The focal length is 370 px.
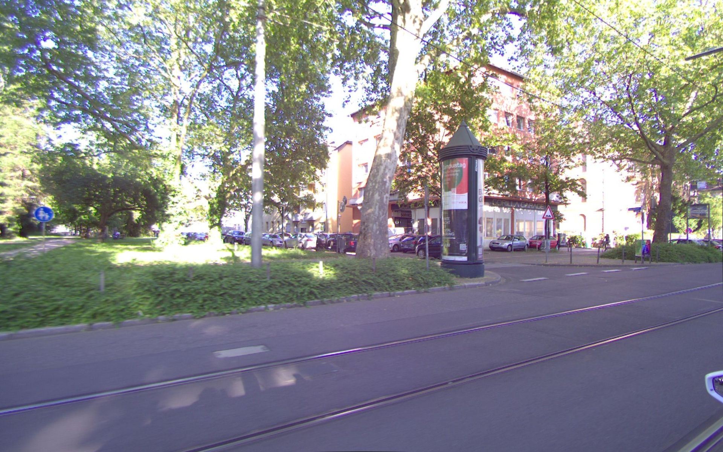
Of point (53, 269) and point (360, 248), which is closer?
point (53, 269)

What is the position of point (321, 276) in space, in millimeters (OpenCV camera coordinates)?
(-1069, 1127, 9131)

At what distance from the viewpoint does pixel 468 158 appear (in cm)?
1274

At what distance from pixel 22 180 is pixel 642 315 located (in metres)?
49.1

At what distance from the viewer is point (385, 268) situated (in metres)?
10.3

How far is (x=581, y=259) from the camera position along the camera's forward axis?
20.3 metres

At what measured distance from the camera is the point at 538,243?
3285 cm

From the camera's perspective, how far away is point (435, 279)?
11.0m

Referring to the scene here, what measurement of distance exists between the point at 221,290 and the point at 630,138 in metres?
30.2

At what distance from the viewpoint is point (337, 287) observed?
915cm

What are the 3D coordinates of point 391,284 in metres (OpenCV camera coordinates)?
(0.74, 1.44, 9.95)

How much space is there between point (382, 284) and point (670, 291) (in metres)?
7.49

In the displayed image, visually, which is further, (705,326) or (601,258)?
(601,258)

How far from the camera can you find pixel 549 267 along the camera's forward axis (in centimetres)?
1604

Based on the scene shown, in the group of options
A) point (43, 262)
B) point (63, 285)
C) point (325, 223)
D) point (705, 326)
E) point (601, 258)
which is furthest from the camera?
point (325, 223)

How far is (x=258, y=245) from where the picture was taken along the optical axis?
32.3 ft

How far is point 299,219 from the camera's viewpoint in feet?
193

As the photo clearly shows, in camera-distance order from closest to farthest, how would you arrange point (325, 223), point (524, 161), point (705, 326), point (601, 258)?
1. point (705, 326)
2. point (601, 258)
3. point (524, 161)
4. point (325, 223)

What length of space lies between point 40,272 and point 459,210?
1106 centimetres

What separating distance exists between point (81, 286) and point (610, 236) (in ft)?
160

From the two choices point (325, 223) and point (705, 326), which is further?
point (325, 223)

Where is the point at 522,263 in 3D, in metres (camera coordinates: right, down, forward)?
(7.72, 1.65, 18.15)

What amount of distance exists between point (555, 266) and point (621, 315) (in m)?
11.0
